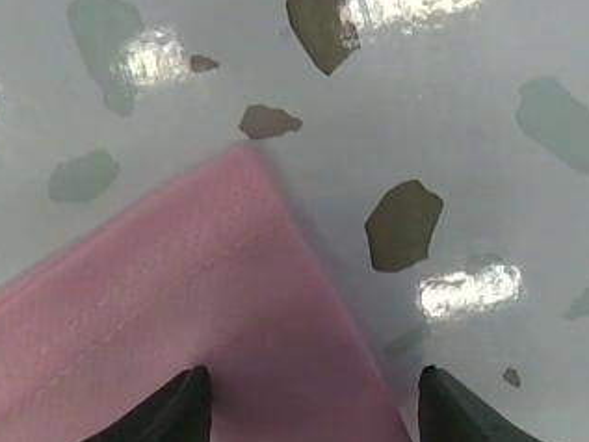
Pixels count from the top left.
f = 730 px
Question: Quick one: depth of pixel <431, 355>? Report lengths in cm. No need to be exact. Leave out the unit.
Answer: 15

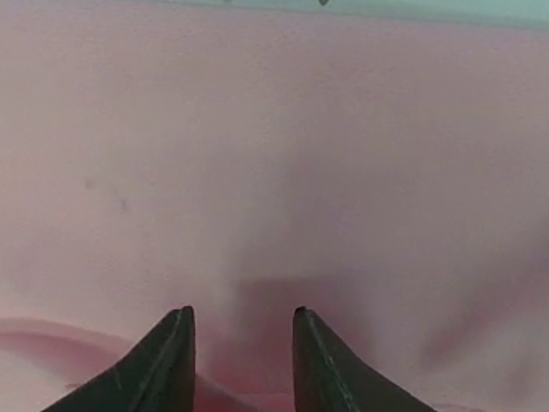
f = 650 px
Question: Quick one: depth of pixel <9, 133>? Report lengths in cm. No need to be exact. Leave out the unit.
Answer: 16

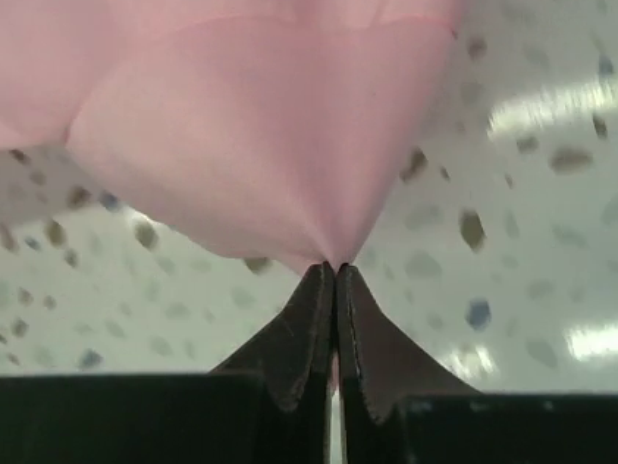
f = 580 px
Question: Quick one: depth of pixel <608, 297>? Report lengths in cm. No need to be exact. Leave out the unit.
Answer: 29

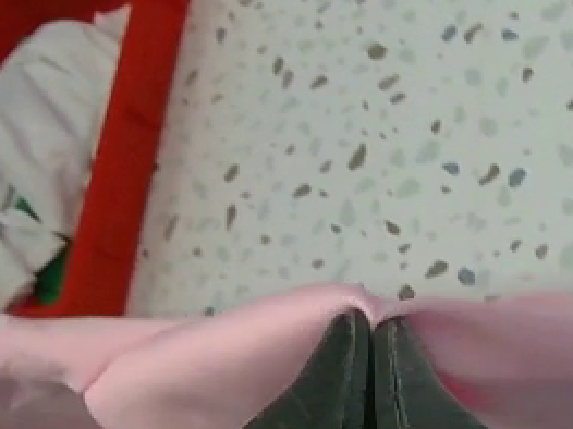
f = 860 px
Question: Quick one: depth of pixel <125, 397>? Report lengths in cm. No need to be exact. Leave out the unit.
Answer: 18

